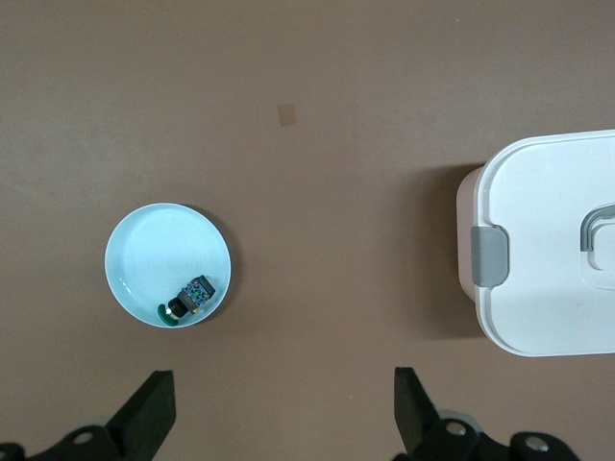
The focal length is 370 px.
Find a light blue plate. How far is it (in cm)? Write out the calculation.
Location: (165, 245)
Opposite edges: (105, 266), (230, 266)
Apparent size = 230 − 105 = 125 px
Real size ≈ 18.6 cm
Distance = focal length × real size / apparent size = 370 × 18.6 / 125 = 55.1 cm
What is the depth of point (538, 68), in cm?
50.9
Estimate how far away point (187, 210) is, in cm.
53.3
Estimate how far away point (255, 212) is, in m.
0.54
